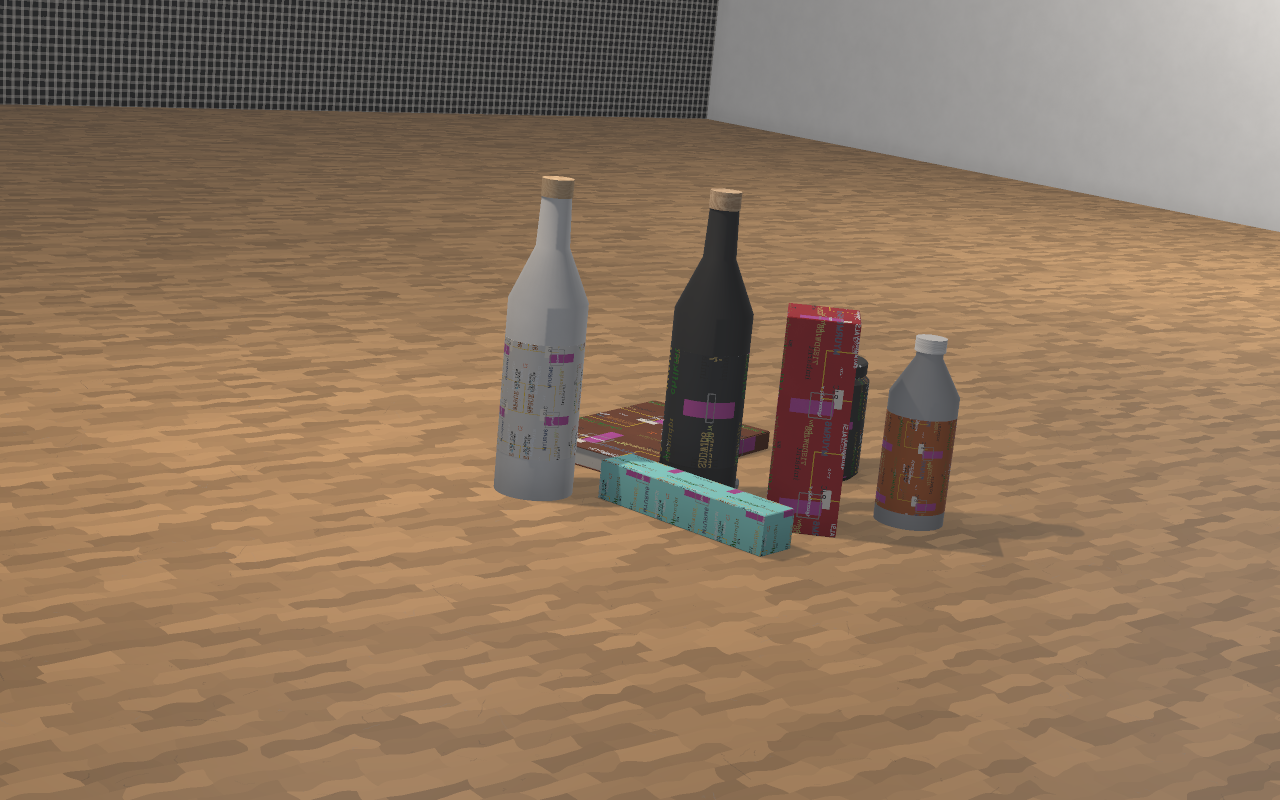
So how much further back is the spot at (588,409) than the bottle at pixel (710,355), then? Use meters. Approx. 0.37m.
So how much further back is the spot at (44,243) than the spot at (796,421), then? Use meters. Approx. 1.09m.
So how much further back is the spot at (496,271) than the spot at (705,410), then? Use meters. Approx. 1.16m.
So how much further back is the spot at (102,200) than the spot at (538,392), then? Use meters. Approx. 1.51m.
